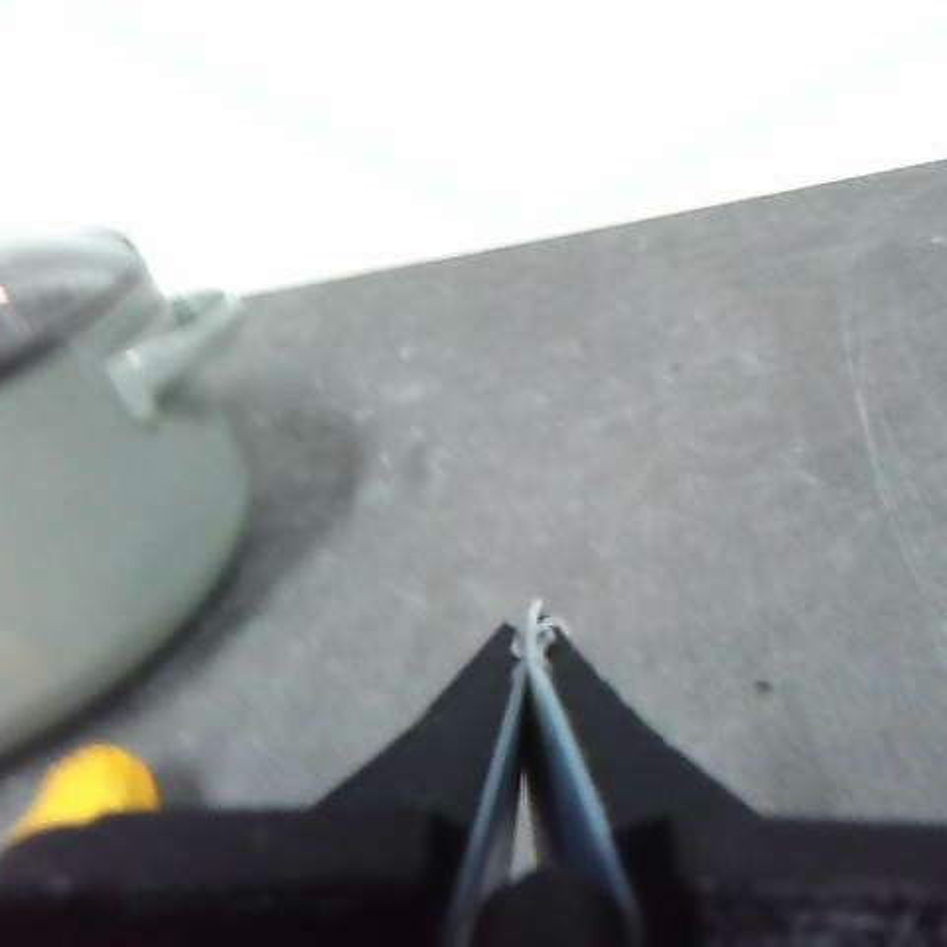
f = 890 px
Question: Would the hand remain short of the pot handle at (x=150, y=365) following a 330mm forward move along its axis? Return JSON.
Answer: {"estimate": false}

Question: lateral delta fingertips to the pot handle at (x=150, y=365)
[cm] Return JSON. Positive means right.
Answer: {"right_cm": -14}

